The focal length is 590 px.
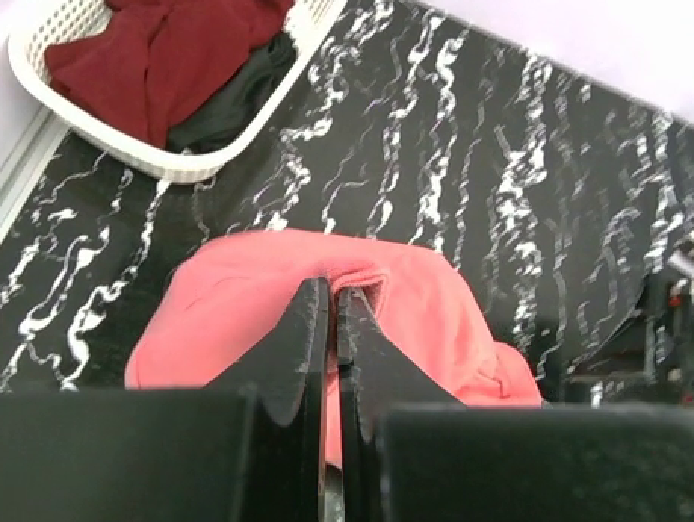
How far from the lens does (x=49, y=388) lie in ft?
1.667

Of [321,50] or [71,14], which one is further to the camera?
[321,50]

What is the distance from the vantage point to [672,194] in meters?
0.813

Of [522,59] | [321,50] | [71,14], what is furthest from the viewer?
[522,59]

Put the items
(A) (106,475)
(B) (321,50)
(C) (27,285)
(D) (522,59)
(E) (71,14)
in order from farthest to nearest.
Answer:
(D) (522,59) > (B) (321,50) > (E) (71,14) > (C) (27,285) > (A) (106,475)

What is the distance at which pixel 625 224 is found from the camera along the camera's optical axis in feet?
2.518

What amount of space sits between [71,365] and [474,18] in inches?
26.36

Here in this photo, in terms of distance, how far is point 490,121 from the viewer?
76.2 cm

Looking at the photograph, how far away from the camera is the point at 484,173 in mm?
730

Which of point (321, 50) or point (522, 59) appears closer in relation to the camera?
point (321, 50)

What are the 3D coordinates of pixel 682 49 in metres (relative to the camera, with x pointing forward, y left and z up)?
(0.767, -0.449, 0.283)

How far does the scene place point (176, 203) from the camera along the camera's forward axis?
0.599 meters

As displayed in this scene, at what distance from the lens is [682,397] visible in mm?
499

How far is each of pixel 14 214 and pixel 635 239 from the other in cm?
72.1

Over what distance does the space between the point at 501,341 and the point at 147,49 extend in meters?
0.475

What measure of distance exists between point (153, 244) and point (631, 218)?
599 mm

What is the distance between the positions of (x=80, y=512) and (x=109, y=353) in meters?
0.542

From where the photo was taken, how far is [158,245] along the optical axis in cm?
57.7

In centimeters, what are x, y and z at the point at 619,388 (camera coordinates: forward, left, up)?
(63.3, -28.9, -13.4)

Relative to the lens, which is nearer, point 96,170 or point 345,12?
point 96,170

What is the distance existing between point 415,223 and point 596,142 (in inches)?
12.64

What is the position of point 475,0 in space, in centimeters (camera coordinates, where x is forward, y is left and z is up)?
(78.1, -17.5, 35.4)

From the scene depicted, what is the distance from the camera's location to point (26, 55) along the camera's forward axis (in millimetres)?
525
